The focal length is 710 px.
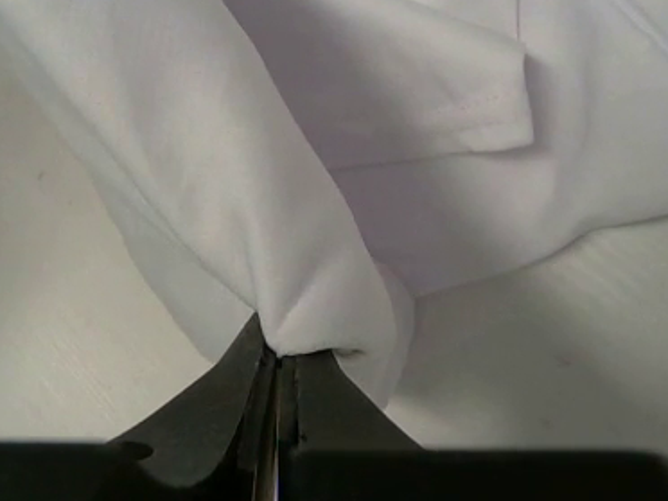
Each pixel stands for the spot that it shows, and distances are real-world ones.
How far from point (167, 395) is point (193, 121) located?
0.659 feet

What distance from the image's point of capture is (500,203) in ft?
0.722

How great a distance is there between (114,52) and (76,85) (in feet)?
0.037

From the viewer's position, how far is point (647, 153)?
194 millimetres

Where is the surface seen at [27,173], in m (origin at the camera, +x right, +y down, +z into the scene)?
(-0.158, -0.040, 0.357)

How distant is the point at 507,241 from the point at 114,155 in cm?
12.4

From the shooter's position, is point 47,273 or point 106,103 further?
point 47,273

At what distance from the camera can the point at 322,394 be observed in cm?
9.5

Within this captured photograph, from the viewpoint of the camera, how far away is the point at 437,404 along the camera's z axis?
24.5 cm

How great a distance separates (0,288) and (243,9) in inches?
8.94

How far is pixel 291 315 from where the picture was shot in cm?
12.6

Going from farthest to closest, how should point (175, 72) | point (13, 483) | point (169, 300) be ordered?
point (169, 300), point (175, 72), point (13, 483)

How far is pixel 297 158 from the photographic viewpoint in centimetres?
15.2

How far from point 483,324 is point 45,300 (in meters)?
0.239

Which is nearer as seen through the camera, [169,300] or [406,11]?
[406,11]

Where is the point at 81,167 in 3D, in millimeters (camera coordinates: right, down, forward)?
(-121, -40, 333)

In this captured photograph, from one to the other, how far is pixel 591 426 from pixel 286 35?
0.542 ft

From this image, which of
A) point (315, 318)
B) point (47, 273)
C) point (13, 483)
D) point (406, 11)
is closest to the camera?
point (13, 483)

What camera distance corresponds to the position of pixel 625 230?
20.4cm

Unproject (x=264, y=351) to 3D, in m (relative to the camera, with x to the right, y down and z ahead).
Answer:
(-0.011, 0.016, 0.115)

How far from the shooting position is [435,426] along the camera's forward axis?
24.7 cm

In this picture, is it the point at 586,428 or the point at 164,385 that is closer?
the point at 586,428

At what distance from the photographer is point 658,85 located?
0.190m
